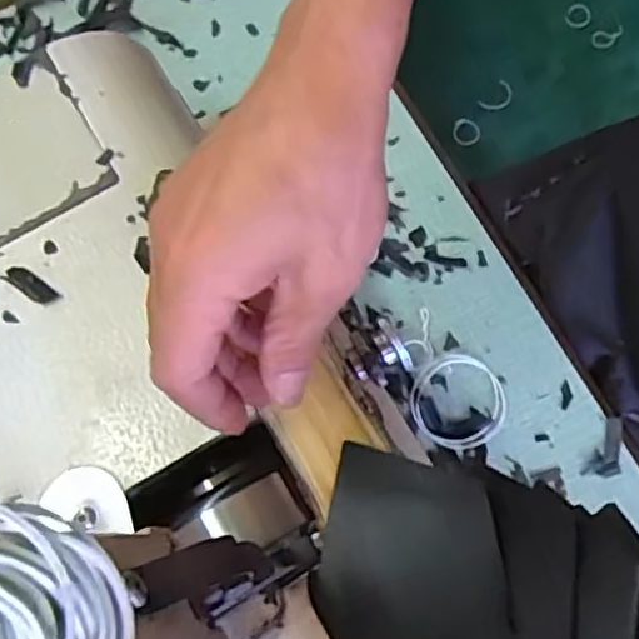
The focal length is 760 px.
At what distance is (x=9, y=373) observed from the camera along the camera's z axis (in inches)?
13.94

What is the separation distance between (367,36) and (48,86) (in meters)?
0.221

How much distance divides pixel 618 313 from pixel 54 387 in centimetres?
33.3

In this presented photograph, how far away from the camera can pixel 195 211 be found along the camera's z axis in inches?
9.83

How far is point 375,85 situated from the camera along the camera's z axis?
0.794 ft

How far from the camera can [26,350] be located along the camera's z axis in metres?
0.356

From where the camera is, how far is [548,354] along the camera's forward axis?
466 millimetres

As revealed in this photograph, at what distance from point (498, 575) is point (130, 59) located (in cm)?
31.9

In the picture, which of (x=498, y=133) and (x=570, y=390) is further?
(x=498, y=133)

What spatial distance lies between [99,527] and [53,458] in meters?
0.036

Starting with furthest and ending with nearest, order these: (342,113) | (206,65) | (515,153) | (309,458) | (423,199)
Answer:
(515,153) → (206,65) → (423,199) → (309,458) → (342,113)

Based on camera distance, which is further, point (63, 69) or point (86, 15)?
point (86, 15)

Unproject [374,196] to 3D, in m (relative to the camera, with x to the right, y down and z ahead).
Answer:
(0.019, -0.041, 0.251)

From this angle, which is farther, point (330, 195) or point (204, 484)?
point (204, 484)

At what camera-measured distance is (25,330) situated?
14.14 inches

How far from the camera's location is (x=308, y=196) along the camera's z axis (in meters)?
0.244

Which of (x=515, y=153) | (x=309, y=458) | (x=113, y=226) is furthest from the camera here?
(x=515, y=153)

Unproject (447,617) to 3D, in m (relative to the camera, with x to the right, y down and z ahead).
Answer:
(0.047, 0.106, 0.271)

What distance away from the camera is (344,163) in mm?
243

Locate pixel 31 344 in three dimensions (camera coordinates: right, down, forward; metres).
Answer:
(-0.126, 0.011, 0.357)

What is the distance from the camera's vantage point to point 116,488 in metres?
0.331

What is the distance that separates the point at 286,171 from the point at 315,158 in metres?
0.010

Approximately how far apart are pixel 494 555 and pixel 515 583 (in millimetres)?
13
